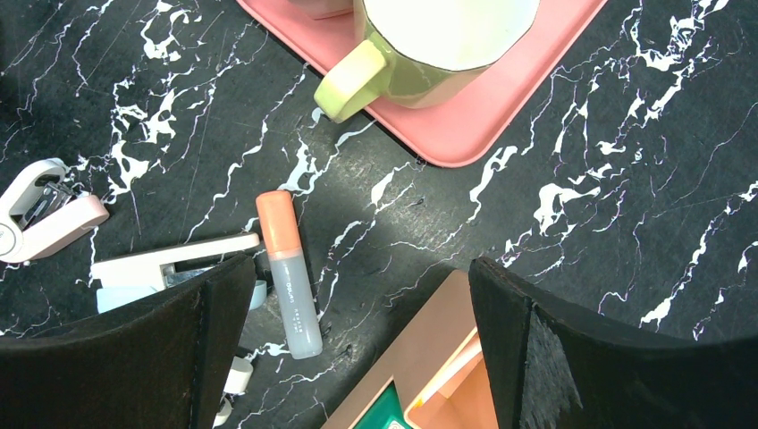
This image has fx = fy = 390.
If you tore the picture into two strips with a vertical tear separating the lip-balm tube from the yellow-green cup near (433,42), which strip would the lip-balm tube be on, the right or left strip? Answer: Left
Turn the image a quarter turn counterclockwise. Which of the yellow-green cup or the lip-balm tube would then be further right? Answer: The lip-balm tube
If two balls were rolled at equal speed straight from the camera, one to the yellow-green cup and one to the lip-balm tube, which object would be hit later, the yellow-green cup or the lip-balm tube? Answer: The lip-balm tube
Sweeping your eyes right to left across the picture, which one do you see second, the lip-balm tube or the white stapler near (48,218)? Answer: The white stapler
Tap the white stapler on its side farthest from the yellow-green cup. Does it scoot left or right as the camera sees it? Answer: Right
